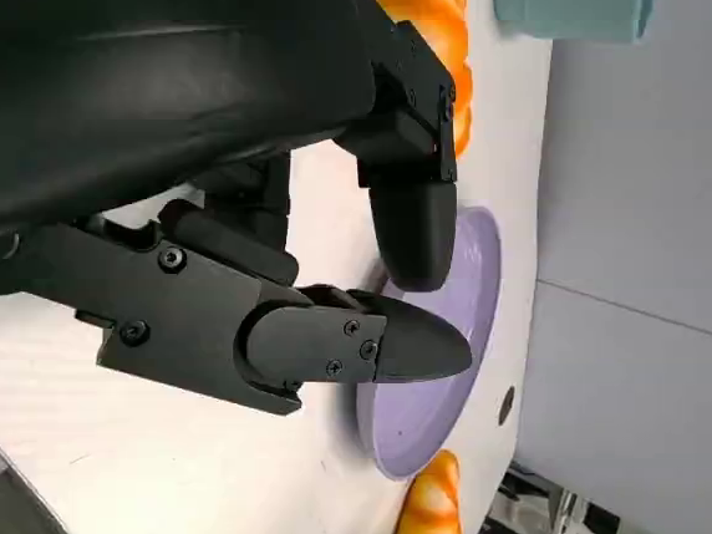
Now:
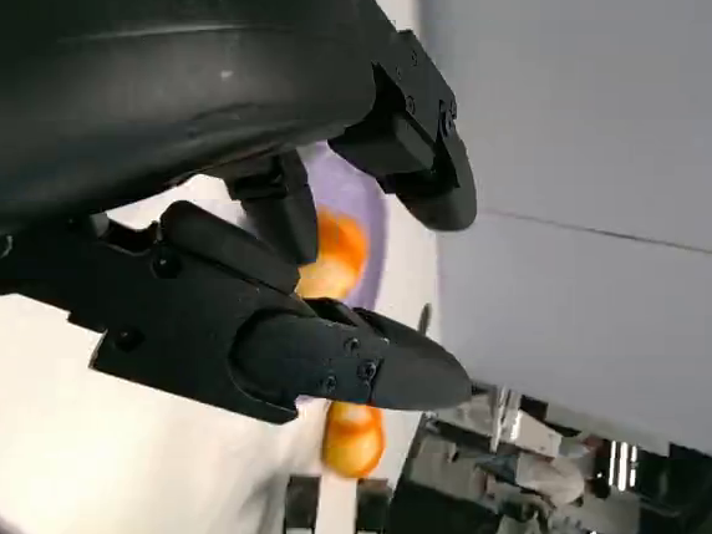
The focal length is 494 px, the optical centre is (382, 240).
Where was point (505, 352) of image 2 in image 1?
[590, 457]
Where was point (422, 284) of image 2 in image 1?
[511, 366]
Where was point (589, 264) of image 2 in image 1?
[706, 374]
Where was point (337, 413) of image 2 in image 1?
[415, 501]
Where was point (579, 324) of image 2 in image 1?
[684, 440]
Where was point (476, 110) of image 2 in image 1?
[596, 192]
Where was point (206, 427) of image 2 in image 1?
[296, 492]
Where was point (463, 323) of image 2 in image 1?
[546, 415]
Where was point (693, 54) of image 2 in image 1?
out of view
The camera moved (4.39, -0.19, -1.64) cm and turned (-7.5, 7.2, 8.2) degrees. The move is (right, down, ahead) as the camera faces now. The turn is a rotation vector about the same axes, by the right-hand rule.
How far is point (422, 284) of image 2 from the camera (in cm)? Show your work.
Match in image 1: (511, 366)
Lens distortion: small
Without the rotation = (511, 366) rotated by (7.5, -7.2, -8.2) degrees = (456, 283)
Parallax in x = 456 - 422 = 34 px
Pixels from centre = 456 - 382 = 74 px
Depth = (focal length * move right - pixels from centre * move ahead) / parallax = (494 * 4.39 - 74 * (-1.64)) / 34 = (2168.66 - (-121.36)) / 34 = 2290.02 / 34 = 67.4 cm
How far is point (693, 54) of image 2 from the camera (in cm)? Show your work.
Match in image 1: out of view, so can't triangulate
Estimated depth: about 43.2 cm
